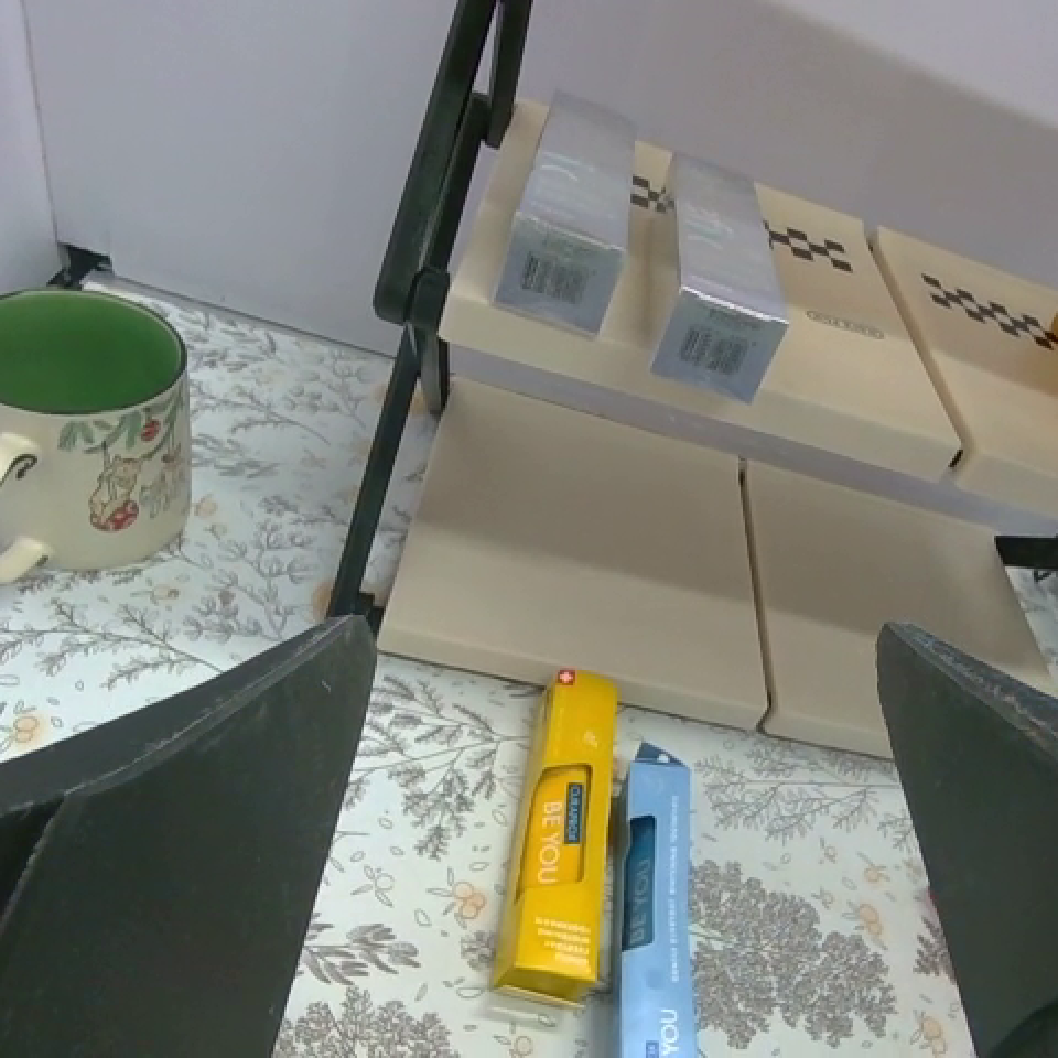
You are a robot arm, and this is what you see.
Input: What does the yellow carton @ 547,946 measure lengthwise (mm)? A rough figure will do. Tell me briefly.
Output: The estimated length of the yellow carton @ 547,946 is 161 millimeters.
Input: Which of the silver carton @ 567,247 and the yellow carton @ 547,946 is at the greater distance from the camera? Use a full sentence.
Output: Depth comparison of the silver carton @ 567,247 and the yellow carton @ 547,946: the farther is the yellow carton.
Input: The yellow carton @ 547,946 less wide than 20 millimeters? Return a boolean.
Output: false
